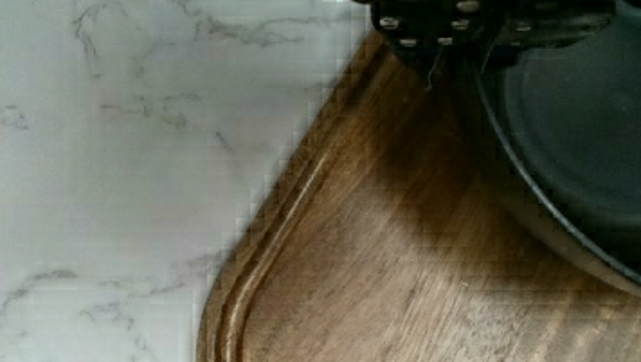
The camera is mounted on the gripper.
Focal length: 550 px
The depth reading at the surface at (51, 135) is 23.2 centimetres.
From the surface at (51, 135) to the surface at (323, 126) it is 11.3 centimetres.
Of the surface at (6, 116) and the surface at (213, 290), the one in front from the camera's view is the surface at (213, 290).
